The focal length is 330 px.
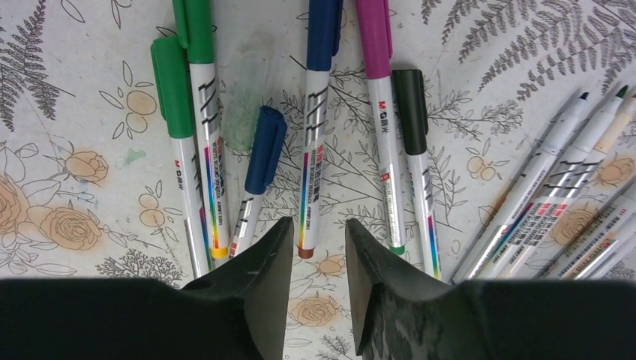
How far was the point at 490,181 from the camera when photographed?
0.593 feet

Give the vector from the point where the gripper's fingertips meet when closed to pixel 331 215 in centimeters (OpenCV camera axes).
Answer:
(0.6, -0.1, 3.1)

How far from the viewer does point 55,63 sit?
13.6 centimetres

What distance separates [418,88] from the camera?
0.14 m

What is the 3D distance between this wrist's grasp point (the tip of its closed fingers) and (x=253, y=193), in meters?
0.04

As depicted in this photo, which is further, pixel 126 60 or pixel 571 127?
pixel 571 127

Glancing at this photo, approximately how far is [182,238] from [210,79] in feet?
0.30

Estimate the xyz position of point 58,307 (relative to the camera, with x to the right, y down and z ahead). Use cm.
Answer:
(-2.7, 1.3, 3.3)

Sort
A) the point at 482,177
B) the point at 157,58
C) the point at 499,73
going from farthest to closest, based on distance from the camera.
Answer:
the point at 482,177 → the point at 499,73 → the point at 157,58

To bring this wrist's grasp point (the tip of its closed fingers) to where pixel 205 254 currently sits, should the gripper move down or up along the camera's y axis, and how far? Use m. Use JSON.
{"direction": "down", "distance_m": 0.020}

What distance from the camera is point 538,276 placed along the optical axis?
217 millimetres

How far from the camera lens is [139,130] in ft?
0.49

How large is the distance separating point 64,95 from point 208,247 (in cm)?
9.6

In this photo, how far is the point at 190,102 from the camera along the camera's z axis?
0.462 ft

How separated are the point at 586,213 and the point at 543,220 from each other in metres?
0.04

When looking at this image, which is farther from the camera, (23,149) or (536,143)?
(536,143)

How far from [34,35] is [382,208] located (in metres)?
0.17

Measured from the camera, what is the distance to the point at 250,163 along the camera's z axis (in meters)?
0.15

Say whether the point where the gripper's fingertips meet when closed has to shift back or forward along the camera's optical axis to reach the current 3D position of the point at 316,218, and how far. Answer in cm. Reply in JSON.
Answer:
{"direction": "forward", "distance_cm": 2.2}

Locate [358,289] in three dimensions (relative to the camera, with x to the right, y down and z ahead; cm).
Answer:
(1.1, 3.3, 10.0)

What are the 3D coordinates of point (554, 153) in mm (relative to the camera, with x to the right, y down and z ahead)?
(121, -16, 167)

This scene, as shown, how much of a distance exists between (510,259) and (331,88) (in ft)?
0.49

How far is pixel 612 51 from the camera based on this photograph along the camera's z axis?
15.5 centimetres

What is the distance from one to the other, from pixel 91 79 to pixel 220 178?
6.9 cm

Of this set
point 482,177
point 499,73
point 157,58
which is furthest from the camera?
point 482,177

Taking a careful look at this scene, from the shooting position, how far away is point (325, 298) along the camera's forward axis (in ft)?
0.68
